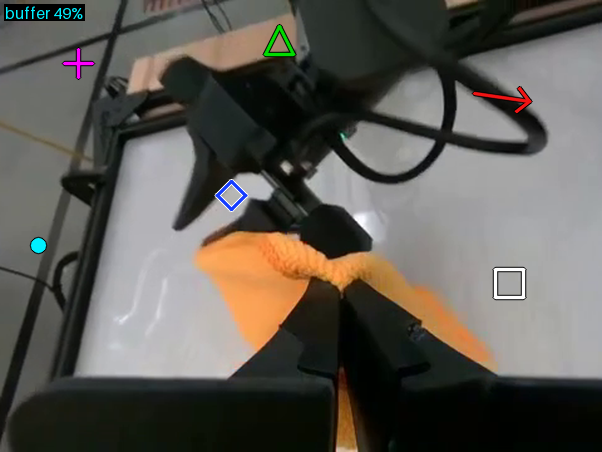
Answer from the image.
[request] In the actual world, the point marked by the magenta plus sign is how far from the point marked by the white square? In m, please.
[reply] Approximately 2.873 m
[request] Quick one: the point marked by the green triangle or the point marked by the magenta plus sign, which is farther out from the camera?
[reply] The point marked by the magenta plus sign
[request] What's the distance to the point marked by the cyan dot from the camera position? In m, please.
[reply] Approximately 1.913 m
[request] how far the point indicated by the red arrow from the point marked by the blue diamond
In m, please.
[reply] Approximately 0.358 m
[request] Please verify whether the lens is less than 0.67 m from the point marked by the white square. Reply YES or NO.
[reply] YES
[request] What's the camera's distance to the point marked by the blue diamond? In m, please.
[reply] Approximately 0.512 m
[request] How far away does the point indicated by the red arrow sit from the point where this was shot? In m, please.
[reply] Approximately 0.440 m
